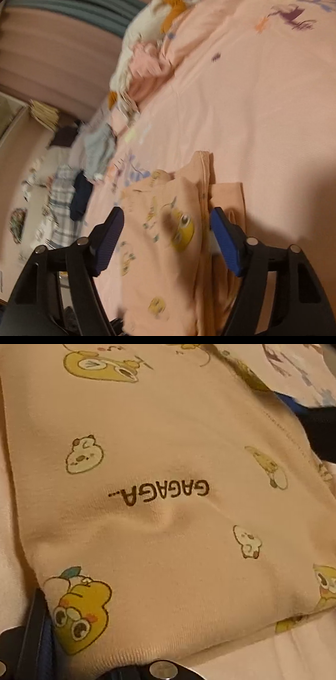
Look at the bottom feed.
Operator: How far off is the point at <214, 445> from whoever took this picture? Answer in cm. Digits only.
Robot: 14.7
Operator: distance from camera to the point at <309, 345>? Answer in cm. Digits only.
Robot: 76.4
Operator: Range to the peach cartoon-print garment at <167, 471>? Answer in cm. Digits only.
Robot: 12.2
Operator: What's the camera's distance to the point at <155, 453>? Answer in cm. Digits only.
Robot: 12.5
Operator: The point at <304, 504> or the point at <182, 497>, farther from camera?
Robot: point at <304, 504>
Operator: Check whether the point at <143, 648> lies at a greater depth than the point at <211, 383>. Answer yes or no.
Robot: no
